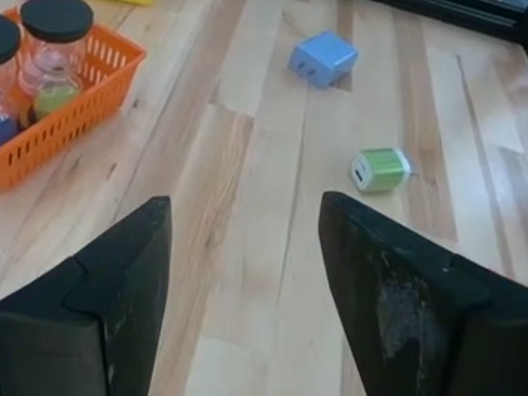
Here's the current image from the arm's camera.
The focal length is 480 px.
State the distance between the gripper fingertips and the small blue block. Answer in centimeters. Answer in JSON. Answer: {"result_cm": 38.7}
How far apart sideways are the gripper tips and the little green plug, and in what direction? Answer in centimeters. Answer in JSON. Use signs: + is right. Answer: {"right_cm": 12.5}
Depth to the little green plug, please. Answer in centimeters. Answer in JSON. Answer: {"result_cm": 37.5}
